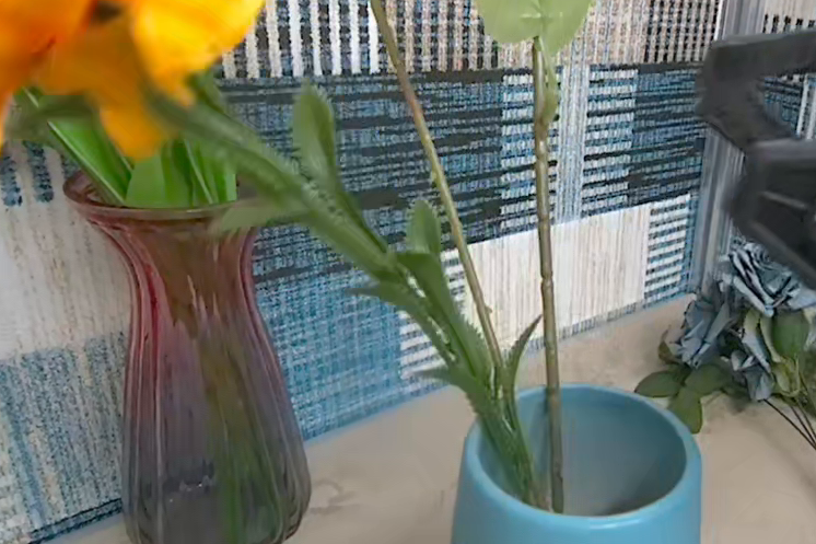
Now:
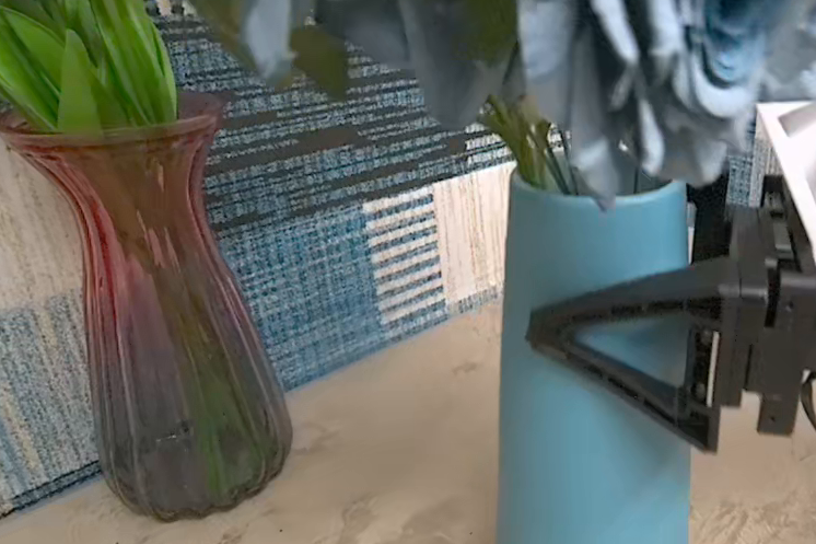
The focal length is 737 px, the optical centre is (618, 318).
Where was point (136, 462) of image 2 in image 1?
[158, 513]
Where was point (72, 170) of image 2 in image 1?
[133, 239]
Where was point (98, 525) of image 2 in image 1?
out of view
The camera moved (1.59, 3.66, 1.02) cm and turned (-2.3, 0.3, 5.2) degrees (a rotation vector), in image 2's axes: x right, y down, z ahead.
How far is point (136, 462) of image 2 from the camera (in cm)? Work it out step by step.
In image 1: (158, 513)
Lens distortion: small, but non-square pixels can throw off triangulation
Depth by eye ~ 41.8 cm
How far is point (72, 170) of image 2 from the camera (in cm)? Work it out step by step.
In image 1: (133, 239)
Lens distortion: small, but non-square pixels can throw off triangulation
Depth by eye ~ 35.0 cm
